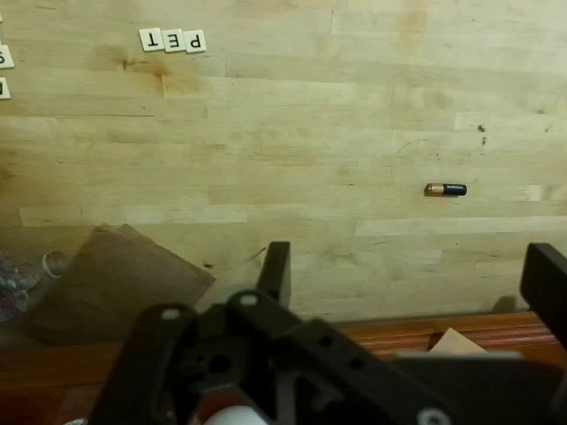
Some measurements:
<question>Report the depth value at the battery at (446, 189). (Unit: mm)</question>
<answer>Maybe 526 mm.</answer>
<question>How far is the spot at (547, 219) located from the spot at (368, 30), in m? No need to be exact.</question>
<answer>Straight line: 0.37 m.</answer>
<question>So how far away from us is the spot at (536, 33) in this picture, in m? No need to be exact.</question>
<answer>Somewhere near 0.46 m.</answer>
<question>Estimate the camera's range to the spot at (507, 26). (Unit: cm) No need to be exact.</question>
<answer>It's 45 cm away.</answer>
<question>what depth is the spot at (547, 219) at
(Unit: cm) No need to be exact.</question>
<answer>Depth: 57 cm.</answer>
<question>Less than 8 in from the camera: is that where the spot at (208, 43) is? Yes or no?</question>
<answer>No</answer>
